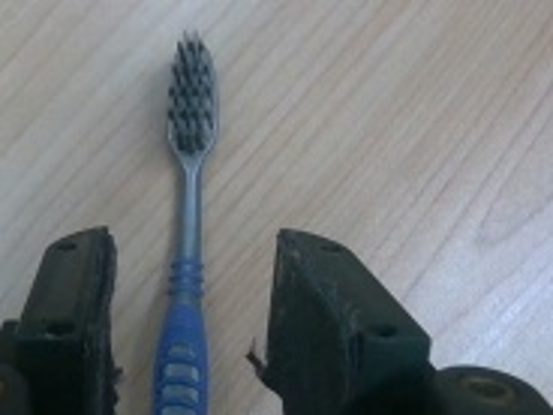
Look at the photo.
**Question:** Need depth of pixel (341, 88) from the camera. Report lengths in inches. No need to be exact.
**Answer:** 7 inches

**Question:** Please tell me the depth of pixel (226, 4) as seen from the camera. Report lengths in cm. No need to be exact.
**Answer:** 18 centimeters

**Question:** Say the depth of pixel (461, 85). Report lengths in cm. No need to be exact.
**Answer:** 19 centimeters

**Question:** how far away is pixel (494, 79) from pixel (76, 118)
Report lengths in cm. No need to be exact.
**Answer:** 11 centimeters

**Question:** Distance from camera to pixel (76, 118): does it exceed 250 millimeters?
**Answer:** no

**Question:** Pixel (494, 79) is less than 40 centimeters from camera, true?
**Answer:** yes

